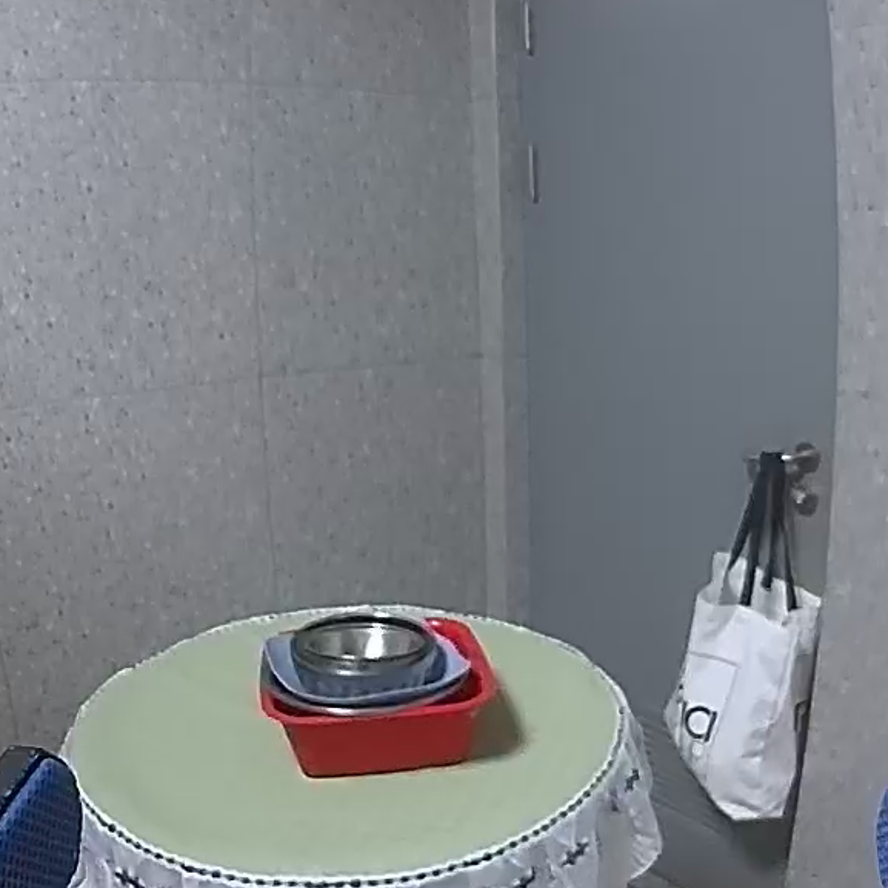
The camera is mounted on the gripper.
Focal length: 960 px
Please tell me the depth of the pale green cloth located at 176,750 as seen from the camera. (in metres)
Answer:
Somewhere near 0.920 metres.
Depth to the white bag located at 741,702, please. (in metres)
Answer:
The depth is 1.485 metres.
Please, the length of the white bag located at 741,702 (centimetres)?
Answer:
around 38.8 centimetres
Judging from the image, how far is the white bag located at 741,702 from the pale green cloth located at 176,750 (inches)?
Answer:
Roughly 36.9 inches in a straight line.
